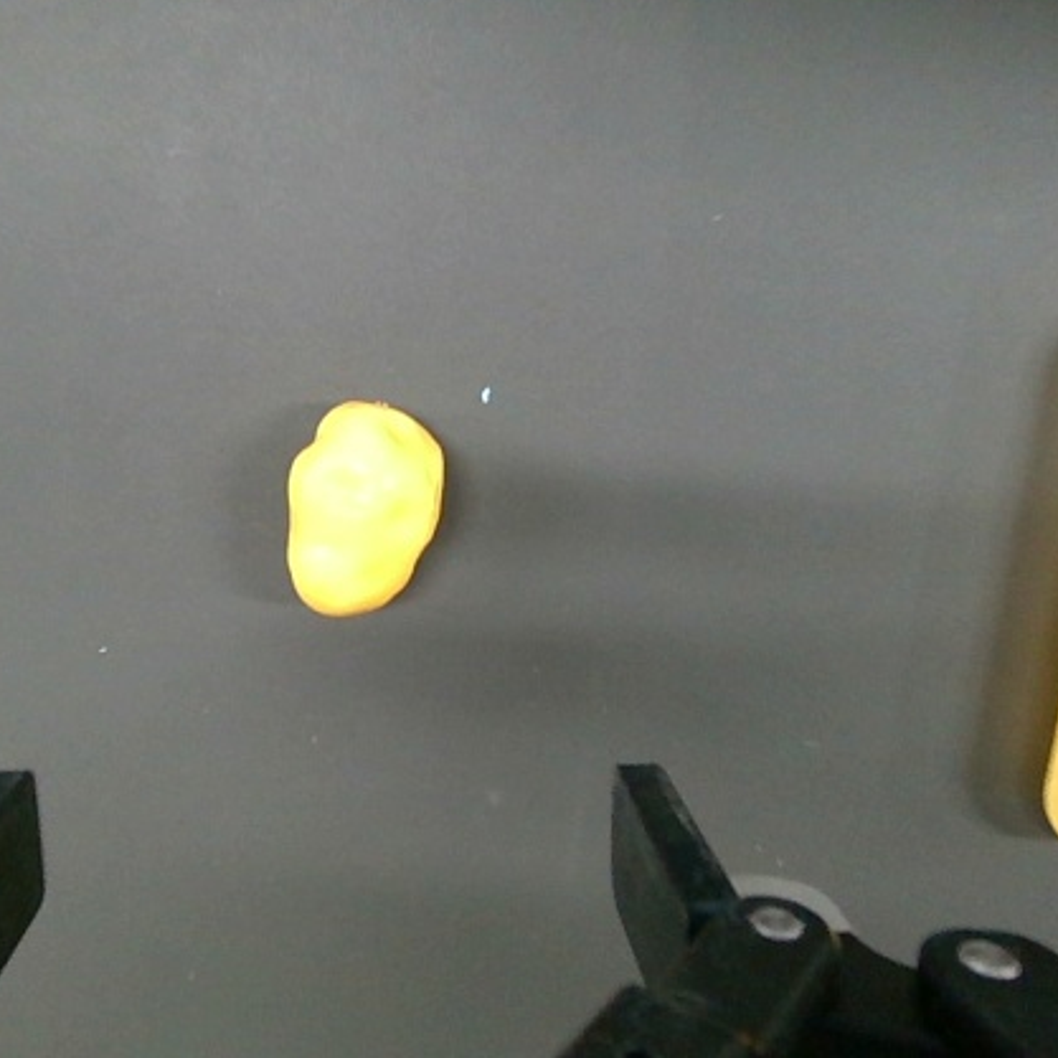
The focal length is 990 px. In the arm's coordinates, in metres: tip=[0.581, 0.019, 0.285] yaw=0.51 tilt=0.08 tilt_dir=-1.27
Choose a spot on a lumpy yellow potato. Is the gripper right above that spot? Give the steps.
Lumpy yellow potato: pixel (369, 480)
Where the gripper would land: (376, 513)
Error right in the image ≈ -0.003 m
Error up in the image ≈ 0.013 m
Image right, in the arm's axes = (cos(yaw), sin(yaw)) = (cos(0.51), sin(0.51)) = (0.873, 0.488)
Image up, in the arm's axes = (-sin(yaw), cos(yaw)) = (-0.488, 0.873)
Move = error right · image right + error up · image up = -0.003 · (0.873, 0.488) + 0.013 · (-0.488, 0.873) = (-0.009, 0.010) m
New position = tip + move = (0.581, 0.019) + (-0.009, 0.010) = (0.572, 0.029) m
Distance to move = √((-0.009)² + 0.010²) = 0.013 m
Lined up (within 0.02 m)? 0.013 < 0.02, so yes
